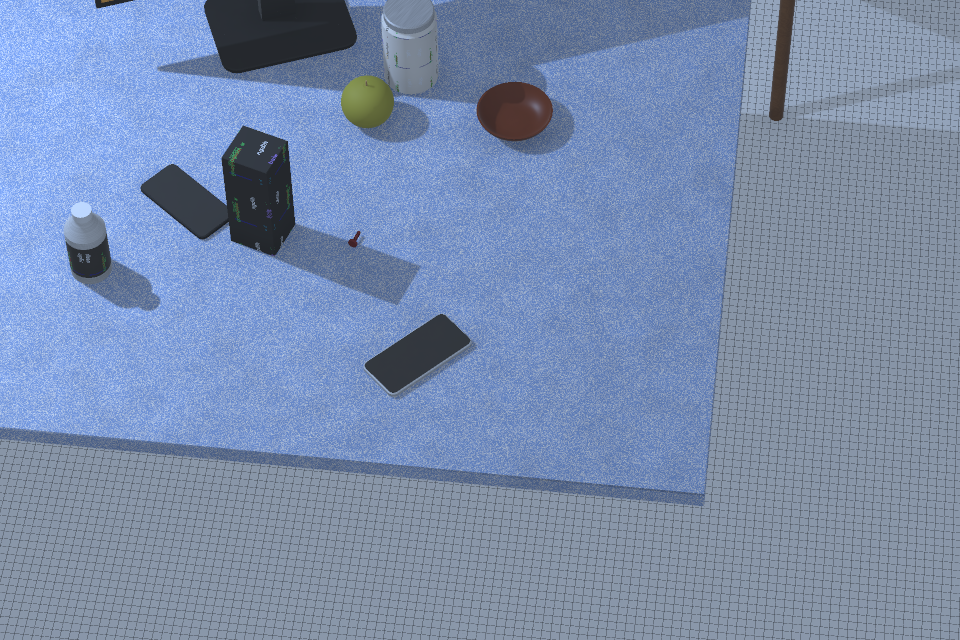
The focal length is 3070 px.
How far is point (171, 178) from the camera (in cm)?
470.3
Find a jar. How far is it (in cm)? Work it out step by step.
Pixel: (410, 45)
Endpoints: (383, 47), (437, 45)
Apparent span = √((437 - 383)² + (47 - 45)²) = 54 px
True span ≈ 8.3 cm
Distance = focal length × true span / apparent span = 3070 × 8.3 / 54 = 471.9 cm
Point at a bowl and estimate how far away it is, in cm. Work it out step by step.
Pixel: (514, 111)
Endpoints: (476, 111), (552, 111)
Apparent span = 552 - 476 = 76 px
True span ≈ 11.8 cm
Distance = focal length × true span / apparent span = 3070 × 11.8 / 76 = 476.7 cm
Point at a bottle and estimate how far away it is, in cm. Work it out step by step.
Pixel: (87, 245)
Endpoints: (66, 246), (107, 239)
Apparent span = √((107 - 66)² + (246 - 239)²) = 42 px
True span ≈ 6.2 cm
Distance = focal length × true span / apparent span = 3070 × 6.2 / 42 = 453.2 cm
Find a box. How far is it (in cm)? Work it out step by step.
Pixel: (258, 190)
Endpoints: (226, 194), (291, 188)
Apparent span = √((291 - 226)² + (194 - 188)²) = 65 px
True span ≈ 9.7 cm
Distance = focal length × true span / apparent span = 3070 × 9.7 / 65 = 458.1 cm
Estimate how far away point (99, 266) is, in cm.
456.5
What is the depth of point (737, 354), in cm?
560.1
